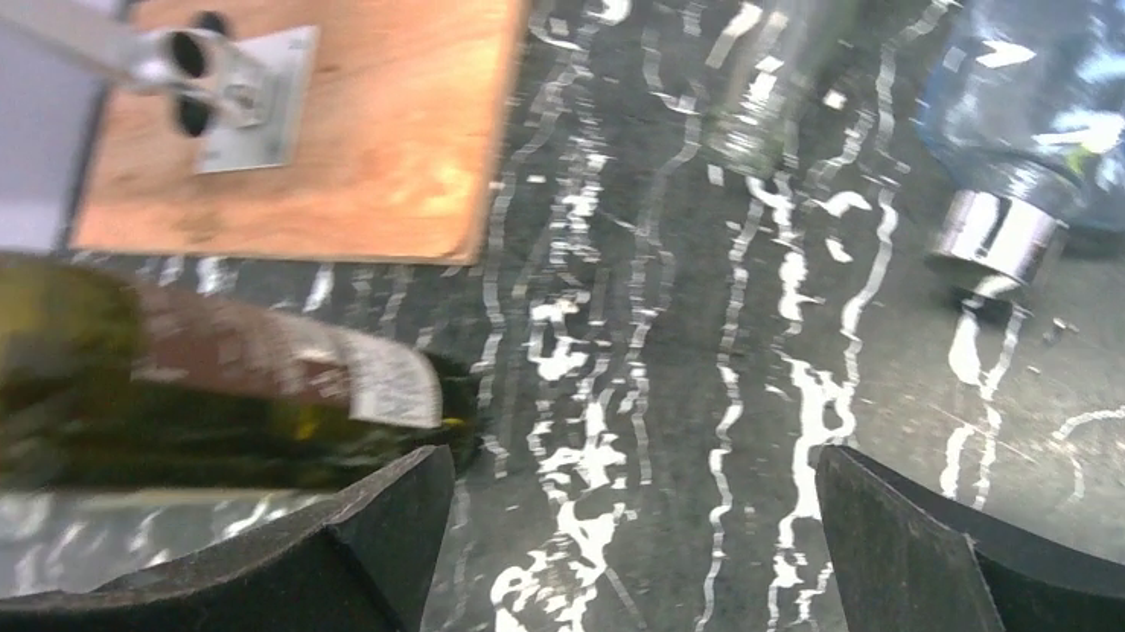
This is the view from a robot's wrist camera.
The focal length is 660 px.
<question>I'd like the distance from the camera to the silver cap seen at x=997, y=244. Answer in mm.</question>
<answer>190mm</answer>
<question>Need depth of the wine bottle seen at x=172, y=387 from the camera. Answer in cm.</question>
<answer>20.3cm</answer>
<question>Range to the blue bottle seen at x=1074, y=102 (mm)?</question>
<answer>187mm</answer>
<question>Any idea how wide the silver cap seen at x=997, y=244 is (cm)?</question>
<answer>2.9cm</answer>
